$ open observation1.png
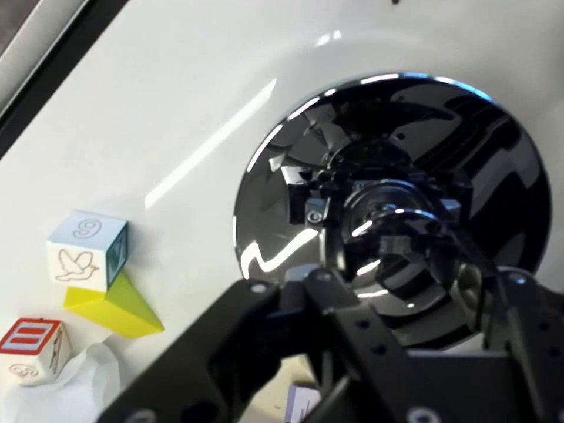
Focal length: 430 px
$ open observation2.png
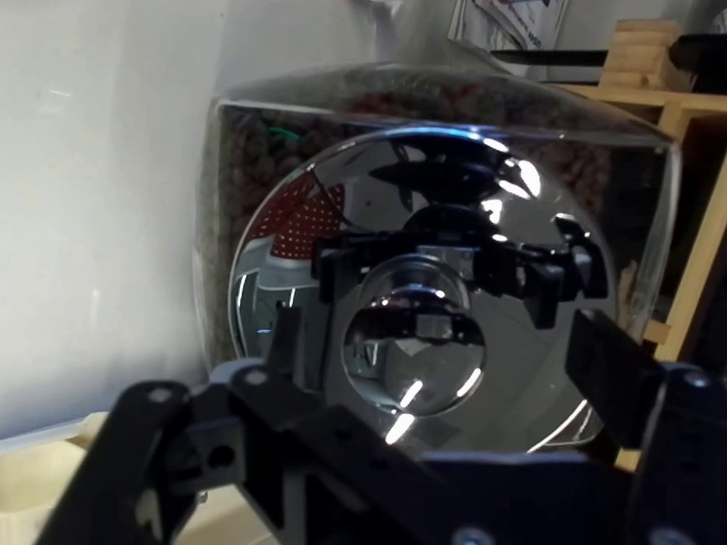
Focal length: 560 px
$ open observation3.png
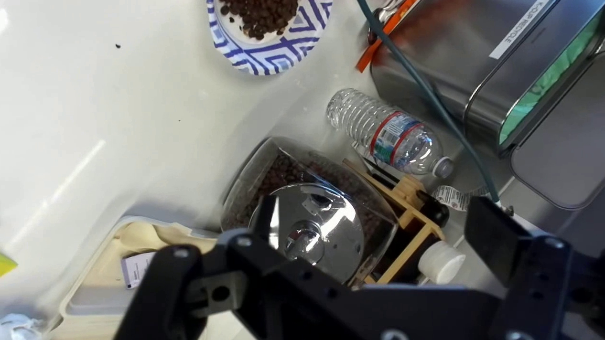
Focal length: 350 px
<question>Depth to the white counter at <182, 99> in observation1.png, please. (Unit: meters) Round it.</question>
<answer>0.21 meters</answer>
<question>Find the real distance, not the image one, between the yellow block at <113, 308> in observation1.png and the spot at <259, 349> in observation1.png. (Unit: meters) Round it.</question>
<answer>0.18 meters</answer>
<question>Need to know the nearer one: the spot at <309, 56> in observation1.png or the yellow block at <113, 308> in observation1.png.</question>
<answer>the spot at <309, 56> in observation1.png</answer>
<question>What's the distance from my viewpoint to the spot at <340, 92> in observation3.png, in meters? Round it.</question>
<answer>0.52 meters</answer>
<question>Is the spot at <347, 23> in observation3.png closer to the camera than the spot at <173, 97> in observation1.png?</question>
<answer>nope</answer>
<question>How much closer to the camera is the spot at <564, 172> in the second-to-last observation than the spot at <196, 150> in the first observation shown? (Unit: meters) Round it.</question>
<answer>0.03 meters</answer>
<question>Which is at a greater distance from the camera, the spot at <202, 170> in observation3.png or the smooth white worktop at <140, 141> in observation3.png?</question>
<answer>the spot at <202, 170> in observation3.png</answer>
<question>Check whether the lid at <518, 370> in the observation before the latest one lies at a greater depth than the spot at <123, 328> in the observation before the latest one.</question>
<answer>nope</answer>
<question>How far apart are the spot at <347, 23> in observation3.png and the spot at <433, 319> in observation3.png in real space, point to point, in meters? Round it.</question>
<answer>0.44 meters</answer>
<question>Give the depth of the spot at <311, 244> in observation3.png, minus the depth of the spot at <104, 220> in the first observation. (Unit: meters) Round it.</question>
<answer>0.13 meters</answer>
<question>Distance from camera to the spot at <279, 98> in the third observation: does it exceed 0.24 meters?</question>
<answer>yep</answer>
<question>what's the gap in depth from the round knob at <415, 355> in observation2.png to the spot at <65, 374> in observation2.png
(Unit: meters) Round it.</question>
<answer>0.08 meters</answer>
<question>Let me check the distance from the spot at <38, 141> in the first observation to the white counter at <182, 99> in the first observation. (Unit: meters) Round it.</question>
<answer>0.08 meters</answer>
